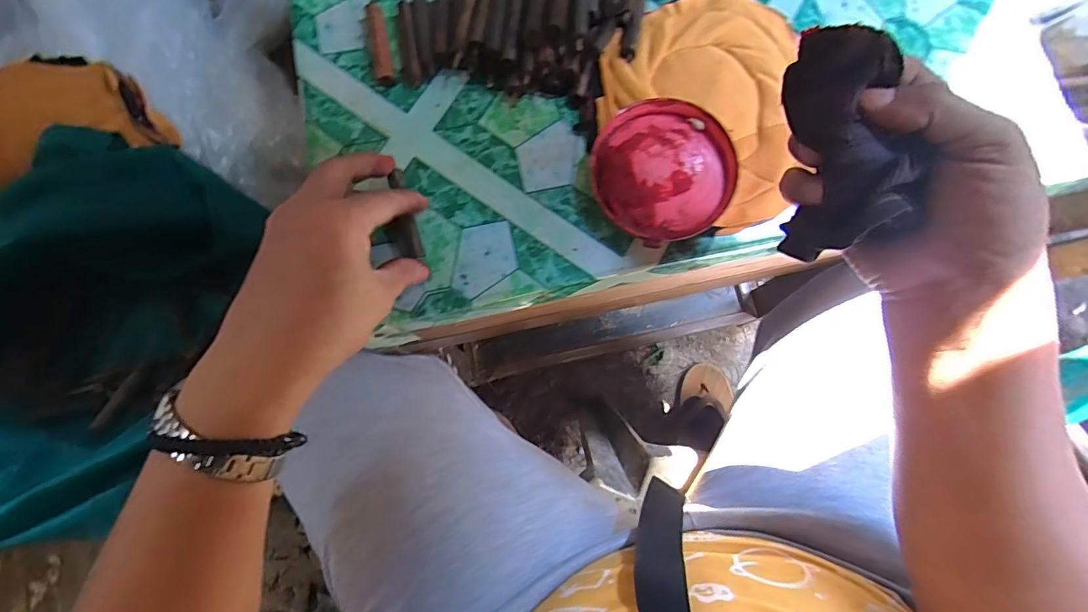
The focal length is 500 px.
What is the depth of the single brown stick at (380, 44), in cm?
36.2
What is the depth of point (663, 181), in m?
0.324
